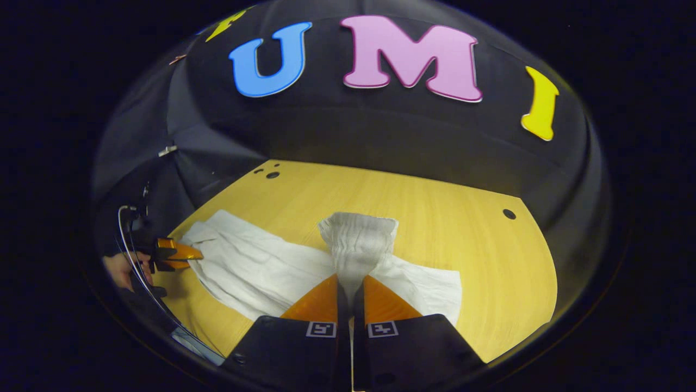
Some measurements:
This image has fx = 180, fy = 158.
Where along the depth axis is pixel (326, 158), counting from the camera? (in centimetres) 57.4 centimetres
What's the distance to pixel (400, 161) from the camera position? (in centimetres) 51.6 centimetres
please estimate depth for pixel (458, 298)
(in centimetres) 18.7 centimetres
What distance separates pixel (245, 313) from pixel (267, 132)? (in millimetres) 597 millimetres
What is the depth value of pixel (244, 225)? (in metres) 0.352 metres
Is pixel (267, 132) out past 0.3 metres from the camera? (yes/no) Yes
